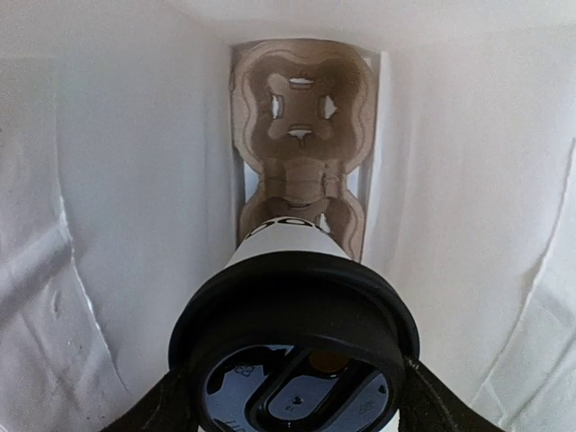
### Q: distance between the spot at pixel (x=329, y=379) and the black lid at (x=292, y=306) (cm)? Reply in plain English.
roughly 2.7 cm

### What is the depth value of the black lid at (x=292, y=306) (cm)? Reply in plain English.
That's 8.1 cm.

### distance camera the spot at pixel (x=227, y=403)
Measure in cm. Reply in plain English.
About 8.0 cm from the camera.

